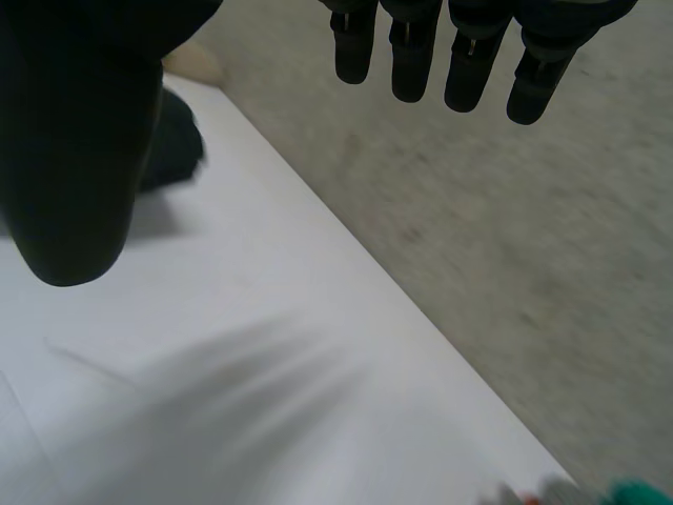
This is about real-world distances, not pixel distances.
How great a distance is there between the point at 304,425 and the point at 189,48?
27.27 inches

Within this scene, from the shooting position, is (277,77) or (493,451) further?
(277,77)

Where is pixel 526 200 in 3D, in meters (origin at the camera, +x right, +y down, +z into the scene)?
(0.274, -0.069, 0.584)

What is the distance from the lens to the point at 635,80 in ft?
1.71

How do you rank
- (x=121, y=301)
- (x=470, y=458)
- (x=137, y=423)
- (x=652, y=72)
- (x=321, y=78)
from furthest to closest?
(x=321, y=78) > (x=652, y=72) > (x=470, y=458) > (x=121, y=301) > (x=137, y=423)

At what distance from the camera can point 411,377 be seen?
456mm

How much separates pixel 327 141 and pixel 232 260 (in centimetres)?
39.1

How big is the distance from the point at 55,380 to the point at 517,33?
0.65 m

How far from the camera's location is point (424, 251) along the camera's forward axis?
650 mm

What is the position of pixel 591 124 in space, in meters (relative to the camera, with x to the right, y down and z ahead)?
(0.343, -0.165, 0.545)

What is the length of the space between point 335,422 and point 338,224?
40.8 cm

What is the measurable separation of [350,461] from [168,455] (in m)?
0.14

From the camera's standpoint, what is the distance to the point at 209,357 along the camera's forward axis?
0.27m

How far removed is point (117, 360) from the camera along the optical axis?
0.738 feet

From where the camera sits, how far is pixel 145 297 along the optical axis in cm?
27.2

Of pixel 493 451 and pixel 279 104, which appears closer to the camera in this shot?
pixel 493 451

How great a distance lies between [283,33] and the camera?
729mm

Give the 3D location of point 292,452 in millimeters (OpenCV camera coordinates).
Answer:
(-25, 129, 261)

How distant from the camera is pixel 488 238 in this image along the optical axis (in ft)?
2.00

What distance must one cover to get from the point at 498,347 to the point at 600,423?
16.1 centimetres

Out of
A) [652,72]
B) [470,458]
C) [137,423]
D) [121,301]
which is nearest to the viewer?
[137,423]

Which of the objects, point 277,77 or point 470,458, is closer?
point 470,458

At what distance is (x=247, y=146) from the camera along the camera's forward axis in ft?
2.15
